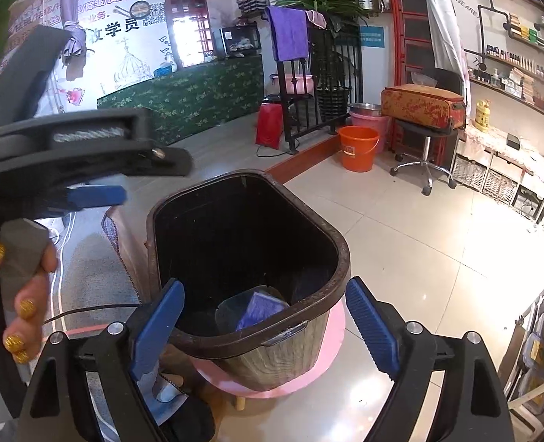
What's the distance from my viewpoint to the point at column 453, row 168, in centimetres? 125.4 centimetres.
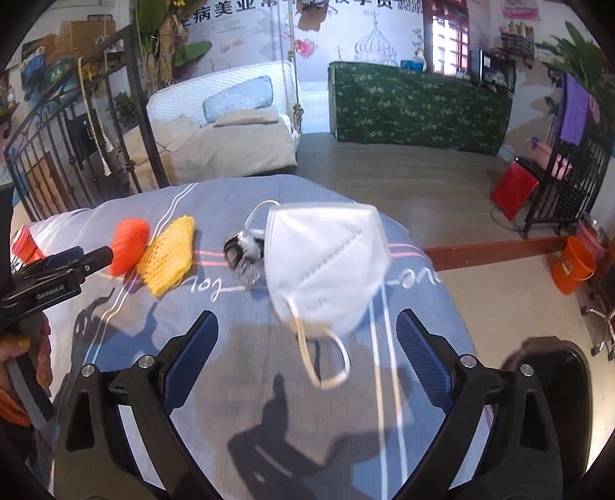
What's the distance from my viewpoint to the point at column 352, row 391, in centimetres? 15.1 centimetres.
